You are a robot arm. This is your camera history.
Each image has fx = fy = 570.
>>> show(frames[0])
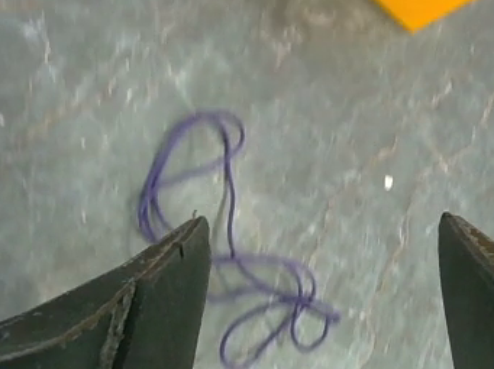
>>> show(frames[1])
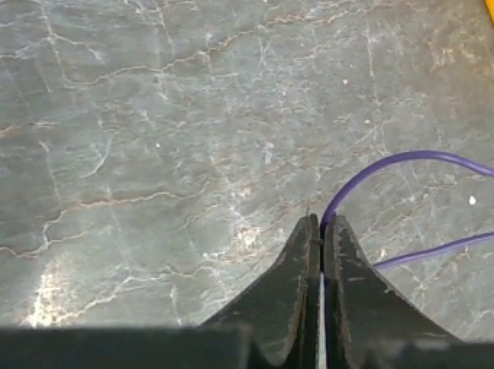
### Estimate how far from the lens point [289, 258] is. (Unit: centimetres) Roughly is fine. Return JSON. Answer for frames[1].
{"estimate_cm": 11}

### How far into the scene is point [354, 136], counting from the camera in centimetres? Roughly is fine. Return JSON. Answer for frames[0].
{"estimate_cm": 31}

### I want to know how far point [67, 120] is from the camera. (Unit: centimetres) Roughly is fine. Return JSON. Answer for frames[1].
{"estimate_cm": 21}

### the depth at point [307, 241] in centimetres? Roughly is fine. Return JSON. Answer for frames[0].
{"estimate_cm": 28}

